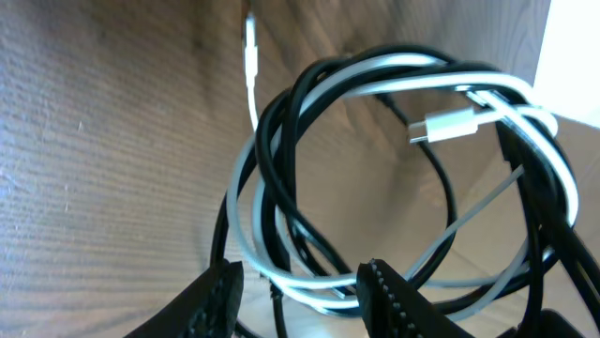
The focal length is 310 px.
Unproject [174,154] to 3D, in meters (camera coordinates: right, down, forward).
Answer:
(-0.067, -0.008, 0.161)

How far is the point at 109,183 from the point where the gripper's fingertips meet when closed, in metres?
0.107

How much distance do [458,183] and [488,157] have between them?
0.521ft

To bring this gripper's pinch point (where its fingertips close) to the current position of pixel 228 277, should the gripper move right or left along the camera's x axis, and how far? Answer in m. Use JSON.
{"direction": "left", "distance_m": 0.020}

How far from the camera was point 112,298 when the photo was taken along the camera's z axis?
7.13 inches

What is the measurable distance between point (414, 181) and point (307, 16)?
0.345m

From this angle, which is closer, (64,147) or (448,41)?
(64,147)

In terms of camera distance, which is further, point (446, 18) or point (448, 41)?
point (448, 41)

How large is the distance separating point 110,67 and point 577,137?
0.916 metres

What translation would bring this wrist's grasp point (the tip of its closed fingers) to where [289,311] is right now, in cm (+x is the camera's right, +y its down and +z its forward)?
(-1.5, 14.3, 28.5)

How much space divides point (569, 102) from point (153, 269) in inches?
33.63

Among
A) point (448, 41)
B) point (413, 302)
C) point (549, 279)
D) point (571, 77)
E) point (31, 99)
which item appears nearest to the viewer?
point (413, 302)

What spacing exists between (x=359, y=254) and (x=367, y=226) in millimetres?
64

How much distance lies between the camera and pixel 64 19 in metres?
0.104

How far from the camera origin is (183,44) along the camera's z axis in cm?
13.5

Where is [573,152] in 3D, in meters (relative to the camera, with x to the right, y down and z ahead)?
(0.624, -0.039, 0.693)

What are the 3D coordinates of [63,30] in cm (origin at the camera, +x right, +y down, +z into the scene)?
(-8.4, -4.9, 10.6)

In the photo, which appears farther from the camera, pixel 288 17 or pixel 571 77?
pixel 571 77

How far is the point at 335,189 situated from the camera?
299 millimetres

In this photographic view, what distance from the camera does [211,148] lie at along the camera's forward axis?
17.4 centimetres

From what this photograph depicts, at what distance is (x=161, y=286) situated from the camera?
20.4cm

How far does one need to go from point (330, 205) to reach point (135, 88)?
0.218 meters

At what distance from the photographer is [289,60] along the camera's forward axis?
180mm

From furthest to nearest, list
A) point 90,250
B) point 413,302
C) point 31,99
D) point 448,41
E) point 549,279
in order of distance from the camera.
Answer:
point 549,279 > point 448,41 > point 90,250 > point 31,99 > point 413,302

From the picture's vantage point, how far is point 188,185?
0.177 metres

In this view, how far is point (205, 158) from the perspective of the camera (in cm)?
17.5

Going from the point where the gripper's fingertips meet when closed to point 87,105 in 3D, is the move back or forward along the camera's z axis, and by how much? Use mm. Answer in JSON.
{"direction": "forward", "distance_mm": 27}
